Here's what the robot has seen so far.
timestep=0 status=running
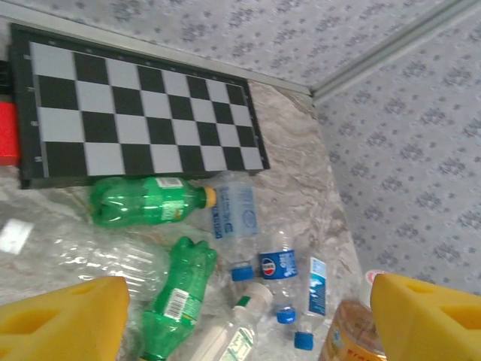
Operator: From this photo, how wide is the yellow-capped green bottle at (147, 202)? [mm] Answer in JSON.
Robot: {"estimate_mm": 58}
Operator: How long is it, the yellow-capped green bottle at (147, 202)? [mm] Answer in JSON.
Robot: {"estimate_mm": 164}
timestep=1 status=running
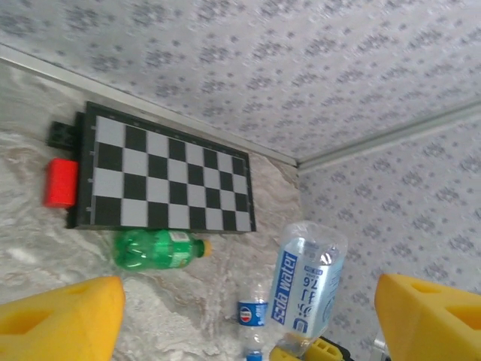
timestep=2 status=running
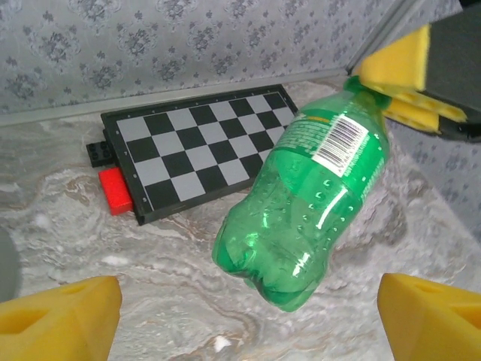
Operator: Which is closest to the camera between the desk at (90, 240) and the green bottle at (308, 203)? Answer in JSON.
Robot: {"estimate": "green bottle"}
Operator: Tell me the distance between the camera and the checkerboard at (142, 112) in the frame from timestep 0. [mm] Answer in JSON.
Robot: {"estimate_mm": 394}
